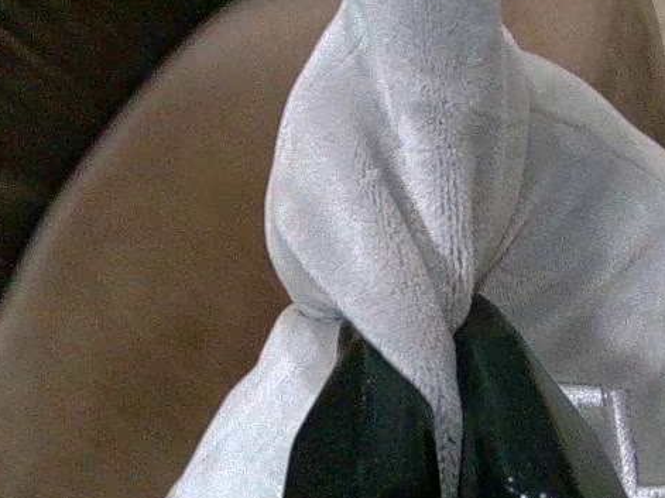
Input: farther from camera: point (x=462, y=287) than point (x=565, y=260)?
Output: No.
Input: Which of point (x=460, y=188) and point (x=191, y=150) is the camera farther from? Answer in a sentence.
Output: Point (x=191, y=150) is more distant.
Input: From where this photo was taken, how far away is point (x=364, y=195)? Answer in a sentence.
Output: The camera is 79 millimeters from point (x=364, y=195).
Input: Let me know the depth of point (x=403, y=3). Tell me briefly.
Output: About 79 millimeters from the camera.
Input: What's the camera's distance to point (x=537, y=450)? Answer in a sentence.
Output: Its depth is about 60 millimeters.
